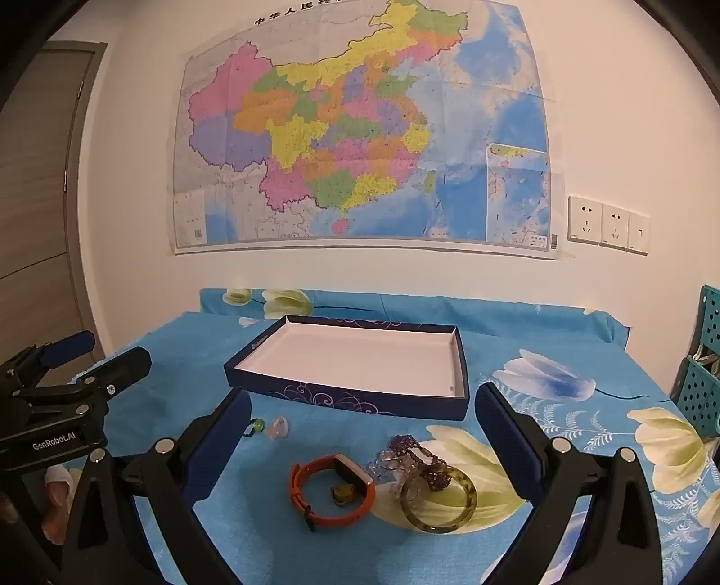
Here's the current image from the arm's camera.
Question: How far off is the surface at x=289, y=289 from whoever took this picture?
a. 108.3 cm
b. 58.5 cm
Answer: b

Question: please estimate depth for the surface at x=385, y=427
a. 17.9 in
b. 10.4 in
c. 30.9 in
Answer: b

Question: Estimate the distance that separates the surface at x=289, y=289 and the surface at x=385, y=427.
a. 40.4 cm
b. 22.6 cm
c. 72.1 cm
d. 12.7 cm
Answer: a

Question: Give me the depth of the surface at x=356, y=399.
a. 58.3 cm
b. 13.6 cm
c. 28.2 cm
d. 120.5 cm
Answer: c

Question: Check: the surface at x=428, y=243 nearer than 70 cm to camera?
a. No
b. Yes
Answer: b

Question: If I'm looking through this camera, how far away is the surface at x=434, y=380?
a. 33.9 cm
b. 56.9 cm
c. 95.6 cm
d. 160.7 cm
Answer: a

